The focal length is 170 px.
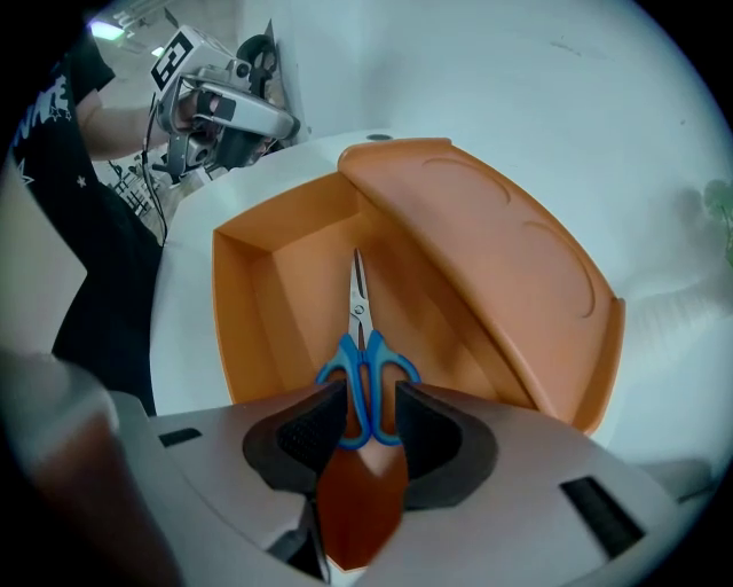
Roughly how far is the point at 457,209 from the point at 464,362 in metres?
0.132

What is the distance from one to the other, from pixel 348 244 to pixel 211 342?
0.658 ft

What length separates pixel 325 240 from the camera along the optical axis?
19.7 cm

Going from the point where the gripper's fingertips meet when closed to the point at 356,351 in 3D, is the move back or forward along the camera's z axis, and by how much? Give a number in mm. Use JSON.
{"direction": "forward", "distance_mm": 32}

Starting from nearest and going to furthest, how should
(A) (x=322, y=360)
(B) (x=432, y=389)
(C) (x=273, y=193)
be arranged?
(B) (x=432, y=389) → (A) (x=322, y=360) → (C) (x=273, y=193)

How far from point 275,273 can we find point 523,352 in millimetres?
230

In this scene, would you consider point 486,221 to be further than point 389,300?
No

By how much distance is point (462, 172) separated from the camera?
0.469 feet

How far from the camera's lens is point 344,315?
0.162 meters

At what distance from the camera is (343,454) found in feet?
0.383

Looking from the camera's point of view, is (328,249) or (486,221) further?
(328,249)

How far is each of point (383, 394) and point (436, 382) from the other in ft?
0.157

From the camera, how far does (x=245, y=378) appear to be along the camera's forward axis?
9.8 centimetres

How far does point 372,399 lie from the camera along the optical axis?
12.4 centimetres

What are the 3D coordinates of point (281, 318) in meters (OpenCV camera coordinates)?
(-0.088, 0.023, 0.163)

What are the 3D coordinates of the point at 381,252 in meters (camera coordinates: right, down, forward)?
(0.015, -0.047, 0.187)

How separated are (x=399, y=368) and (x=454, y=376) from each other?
5.1 centimetres

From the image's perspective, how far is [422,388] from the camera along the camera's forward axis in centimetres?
8.2

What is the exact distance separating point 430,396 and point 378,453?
0.091 metres

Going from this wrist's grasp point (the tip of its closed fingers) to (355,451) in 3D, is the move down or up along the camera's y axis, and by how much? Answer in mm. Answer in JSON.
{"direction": "down", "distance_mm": 73}

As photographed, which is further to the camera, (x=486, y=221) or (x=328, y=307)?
(x=328, y=307)

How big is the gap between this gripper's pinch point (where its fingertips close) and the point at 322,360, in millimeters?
53

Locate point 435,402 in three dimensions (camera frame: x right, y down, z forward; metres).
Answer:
(0.029, 0.046, 0.065)

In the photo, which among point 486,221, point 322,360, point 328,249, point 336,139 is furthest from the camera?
point 336,139

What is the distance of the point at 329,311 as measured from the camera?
164 millimetres

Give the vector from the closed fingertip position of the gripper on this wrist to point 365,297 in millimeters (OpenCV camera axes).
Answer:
(5, -51, 52)

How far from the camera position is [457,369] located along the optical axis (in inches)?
5.41
